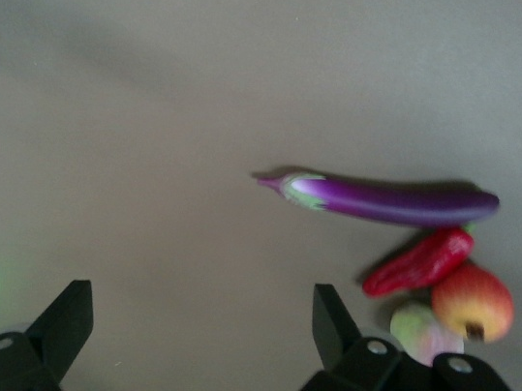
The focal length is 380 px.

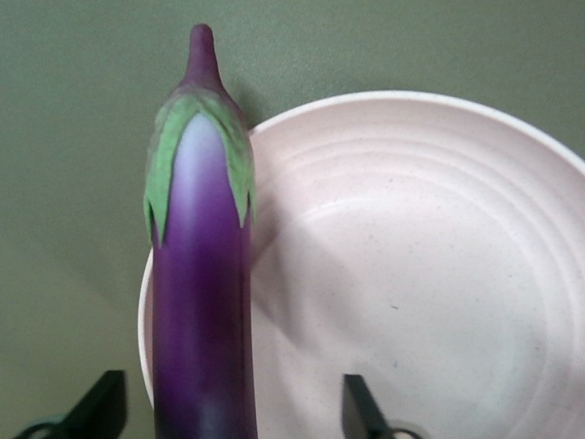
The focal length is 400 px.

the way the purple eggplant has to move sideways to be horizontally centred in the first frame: left.
